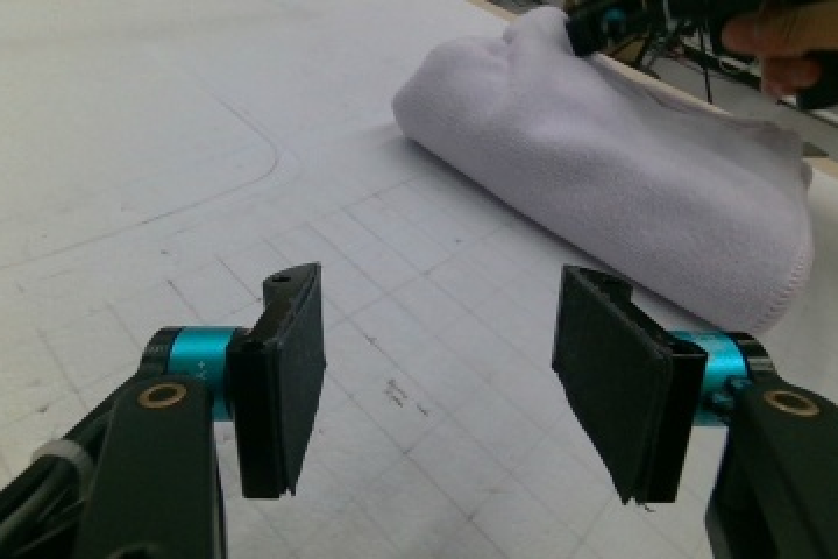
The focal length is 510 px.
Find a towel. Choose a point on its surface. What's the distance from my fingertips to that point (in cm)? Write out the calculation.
Where the fingertips would meet: pixel (434, 312), depth ≈ 11.4 cm
Towel: pixel (618, 164), depth ≈ 21.8 cm
Ahead = object depth − fingertip depth = 21.8 − 11.4 = 10.4 cm
Right of the fingertips ≈ 8.9 cm
Down from the fingertips ≈ -5.7 cm
Total distance = √(ahead² + right² + down²) = √(10.4² + 8.9² + (-5.7)²) = 14.8 cm
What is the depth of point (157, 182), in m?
0.207
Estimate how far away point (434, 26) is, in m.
0.424
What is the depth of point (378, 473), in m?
0.137
